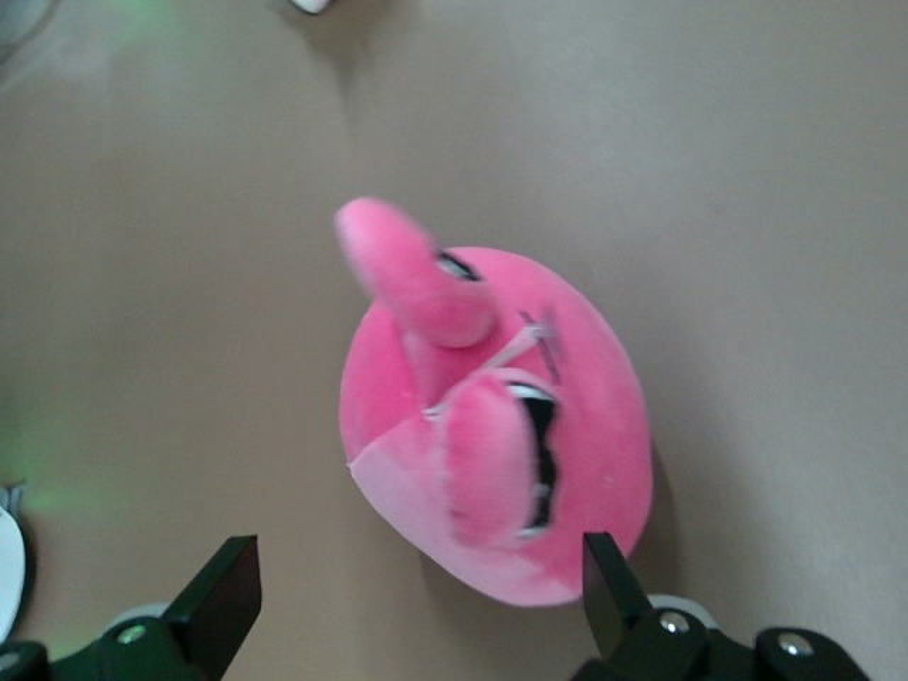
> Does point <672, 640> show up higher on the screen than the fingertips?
no
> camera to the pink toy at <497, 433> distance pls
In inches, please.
6.4
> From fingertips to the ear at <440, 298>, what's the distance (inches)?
3.1
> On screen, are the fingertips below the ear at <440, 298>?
yes
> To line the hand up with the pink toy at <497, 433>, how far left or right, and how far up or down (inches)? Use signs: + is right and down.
+0.9, -1.3
